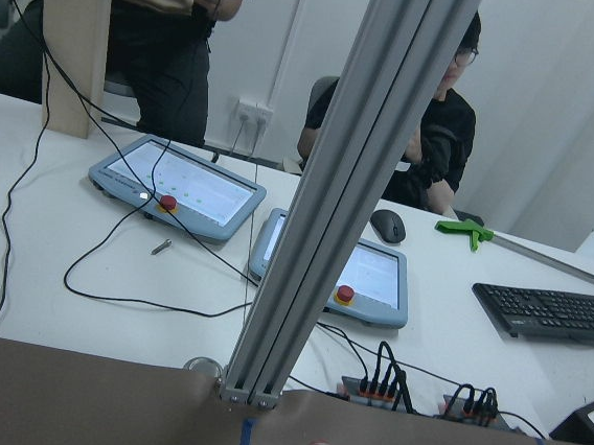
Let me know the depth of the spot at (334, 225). 16.0in
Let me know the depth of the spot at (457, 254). 46.1in
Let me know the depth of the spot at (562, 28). 88.4in
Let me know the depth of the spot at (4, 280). 27.6in
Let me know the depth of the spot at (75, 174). 37.0in
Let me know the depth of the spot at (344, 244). 16.5in
